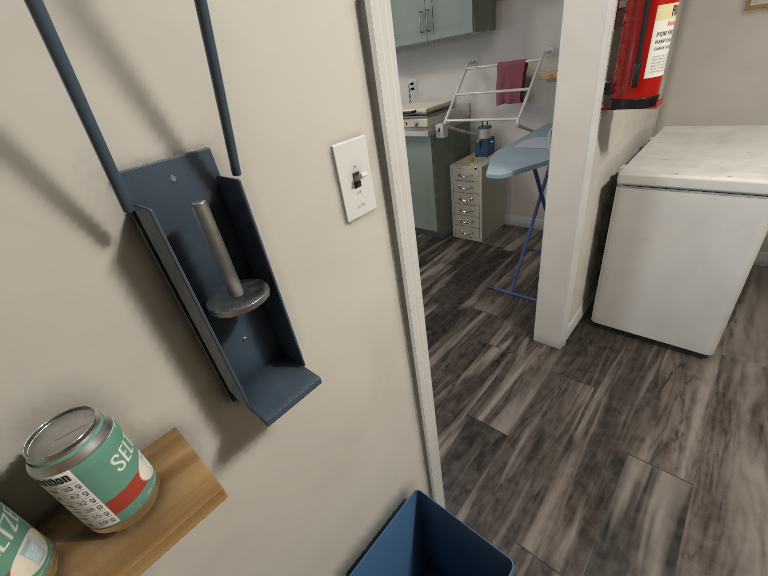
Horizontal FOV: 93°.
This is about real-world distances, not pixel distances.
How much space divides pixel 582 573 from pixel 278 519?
102.4 cm

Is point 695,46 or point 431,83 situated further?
point 431,83

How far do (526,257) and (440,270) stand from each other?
2.123 feet

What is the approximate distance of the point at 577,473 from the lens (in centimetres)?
137.0

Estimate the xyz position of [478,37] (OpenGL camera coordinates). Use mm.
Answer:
(697, 1847, -2707)

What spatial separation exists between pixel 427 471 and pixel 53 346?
38.40 inches

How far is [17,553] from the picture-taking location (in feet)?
0.99

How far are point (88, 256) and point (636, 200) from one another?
1.87 meters

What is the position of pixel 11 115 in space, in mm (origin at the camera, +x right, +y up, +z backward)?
(-299, 139, -295)

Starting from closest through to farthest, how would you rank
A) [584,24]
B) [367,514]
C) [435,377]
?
[367,514] → [584,24] → [435,377]

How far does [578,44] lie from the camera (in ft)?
4.11

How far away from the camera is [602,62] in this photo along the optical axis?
1.25 meters

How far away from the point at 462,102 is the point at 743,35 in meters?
1.67

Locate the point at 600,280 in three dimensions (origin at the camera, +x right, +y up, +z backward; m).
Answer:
(1.094, 0.038, -1.856)

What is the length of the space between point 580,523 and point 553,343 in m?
0.88

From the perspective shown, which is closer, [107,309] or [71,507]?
[71,507]

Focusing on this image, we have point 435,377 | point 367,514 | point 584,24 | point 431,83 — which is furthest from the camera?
point 431,83

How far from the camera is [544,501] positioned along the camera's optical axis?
130.5cm

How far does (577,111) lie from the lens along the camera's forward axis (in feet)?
4.43

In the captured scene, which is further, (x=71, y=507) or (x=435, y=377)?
(x=435, y=377)

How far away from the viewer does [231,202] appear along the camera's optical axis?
0.42 m

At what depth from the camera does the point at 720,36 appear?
6.319 ft

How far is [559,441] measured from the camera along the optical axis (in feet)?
4.88
